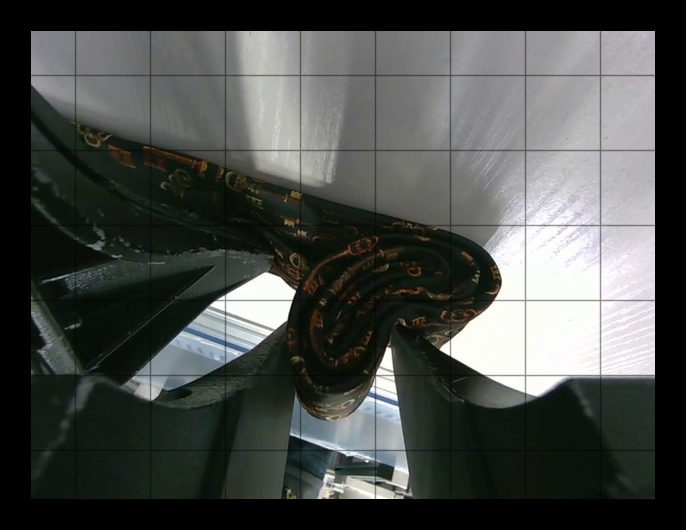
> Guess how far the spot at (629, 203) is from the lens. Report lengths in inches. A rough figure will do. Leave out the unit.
5
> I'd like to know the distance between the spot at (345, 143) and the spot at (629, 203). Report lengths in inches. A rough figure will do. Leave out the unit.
4
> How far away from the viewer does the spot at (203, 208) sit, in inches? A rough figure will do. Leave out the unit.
7
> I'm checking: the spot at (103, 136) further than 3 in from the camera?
Yes
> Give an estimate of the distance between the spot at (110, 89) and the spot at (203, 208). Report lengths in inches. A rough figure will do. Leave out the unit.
2
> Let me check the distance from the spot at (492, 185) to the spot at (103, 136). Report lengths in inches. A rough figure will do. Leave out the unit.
7
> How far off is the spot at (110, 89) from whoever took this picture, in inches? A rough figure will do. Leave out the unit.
6
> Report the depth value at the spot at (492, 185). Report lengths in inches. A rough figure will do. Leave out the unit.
5
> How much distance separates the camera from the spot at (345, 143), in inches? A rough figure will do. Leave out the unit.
5
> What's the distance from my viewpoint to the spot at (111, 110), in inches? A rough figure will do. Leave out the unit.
6
